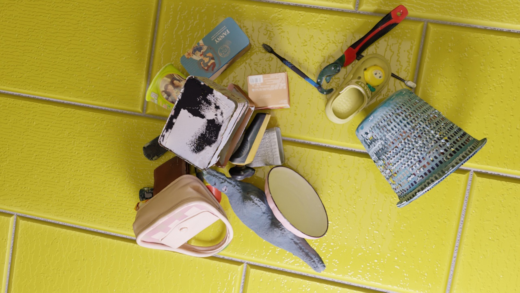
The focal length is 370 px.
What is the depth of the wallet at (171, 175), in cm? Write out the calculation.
Edge pixels: (153, 186), (188, 164)
Physical size ≈ 10.4 cm
Size in the image = √((188 − 153)² + (186 − 164)²) = 41 px
Depth = focal length × physical size ÷ size in the image = 370 × 10.4 ÷ 41 = 93.9 cm
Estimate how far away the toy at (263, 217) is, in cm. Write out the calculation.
Edge pixels: (202, 171), (325, 268)
Physical size ≈ 37.2 cm
Size in the image = √((325 − 202)² + (268 − 171)²) = 157 px
Depth = focal length × physical size ÷ size in the image = 370 × 37.2 ÷ 157 = 87.7 cm
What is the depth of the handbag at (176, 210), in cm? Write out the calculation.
Edge pixels: (132, 227), (232, 227)
Physical size ≈ 24.0 cm
Size in the image = 232 − 132 = 100 px
Depth = focal length × physical size ÷ size in the image = 370 × 24.0 ÷ 100 = 88.8 cm
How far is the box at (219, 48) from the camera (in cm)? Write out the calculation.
Edge pixels: (189, 75), (241, 29)
Physical size ≈ 17.2 cm
Size in the image = √((241 − 189)² + (75 − 29)²) = 69 px
Depth = focal length × physical size ÷ size in the image = 370 × 17.2 ÷ 69 = 92.2 cm
